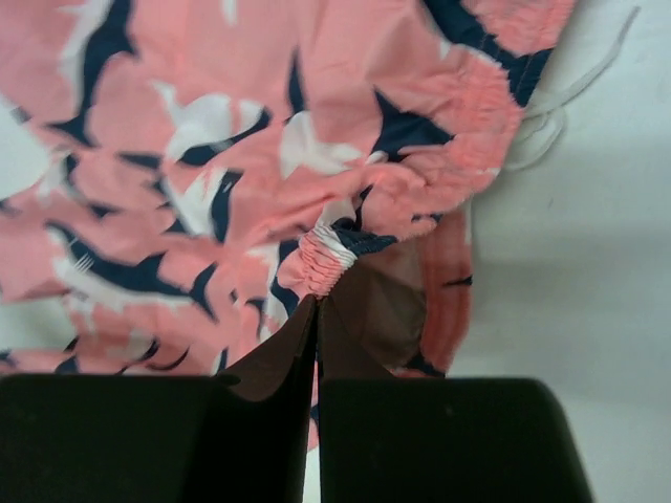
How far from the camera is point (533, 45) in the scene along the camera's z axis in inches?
6.45

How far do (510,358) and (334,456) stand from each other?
0.24 meters

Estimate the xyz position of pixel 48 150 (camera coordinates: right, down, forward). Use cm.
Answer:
(-23.8, -8.8, 32.7)

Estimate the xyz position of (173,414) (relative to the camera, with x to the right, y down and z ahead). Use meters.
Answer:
(-0.013, 0.012, 0.031)

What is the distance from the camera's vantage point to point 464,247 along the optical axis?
8.36 inches

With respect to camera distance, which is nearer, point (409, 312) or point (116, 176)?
point (409, 312)

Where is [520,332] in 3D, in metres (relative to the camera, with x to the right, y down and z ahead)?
(0.102, 0.042, 0.229)

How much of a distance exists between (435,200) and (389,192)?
21 mm

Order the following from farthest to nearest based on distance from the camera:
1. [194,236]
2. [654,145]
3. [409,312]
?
[194,236] > [409,312] > [654,145]

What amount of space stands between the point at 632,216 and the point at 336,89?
15.0 cm

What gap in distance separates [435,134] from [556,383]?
0.513 feet

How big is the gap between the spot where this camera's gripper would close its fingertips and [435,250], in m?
0.09

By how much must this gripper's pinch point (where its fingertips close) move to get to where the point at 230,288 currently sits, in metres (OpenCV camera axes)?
(-0.075, 0.006, 0.153)

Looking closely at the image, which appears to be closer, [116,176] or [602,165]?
[602,165]

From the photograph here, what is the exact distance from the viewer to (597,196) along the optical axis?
0.616 feet

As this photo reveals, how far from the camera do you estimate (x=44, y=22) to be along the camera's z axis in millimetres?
282

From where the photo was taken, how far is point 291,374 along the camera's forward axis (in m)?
0.08

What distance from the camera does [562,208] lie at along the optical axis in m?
0.20

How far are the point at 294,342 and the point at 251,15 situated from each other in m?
0.19

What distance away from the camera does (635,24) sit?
160mm

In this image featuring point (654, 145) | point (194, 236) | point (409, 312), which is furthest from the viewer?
point (194, 236)

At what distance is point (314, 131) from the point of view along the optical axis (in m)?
0.21

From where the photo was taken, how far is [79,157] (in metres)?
0.32

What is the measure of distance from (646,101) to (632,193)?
3.9cm

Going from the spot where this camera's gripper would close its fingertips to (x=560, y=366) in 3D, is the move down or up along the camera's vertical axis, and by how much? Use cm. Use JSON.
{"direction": "down", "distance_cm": 4.4}

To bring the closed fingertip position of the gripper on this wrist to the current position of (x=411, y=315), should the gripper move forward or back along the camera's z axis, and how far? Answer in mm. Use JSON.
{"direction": "forward", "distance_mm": 70}

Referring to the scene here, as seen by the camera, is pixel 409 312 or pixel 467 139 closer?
pixel 467 139
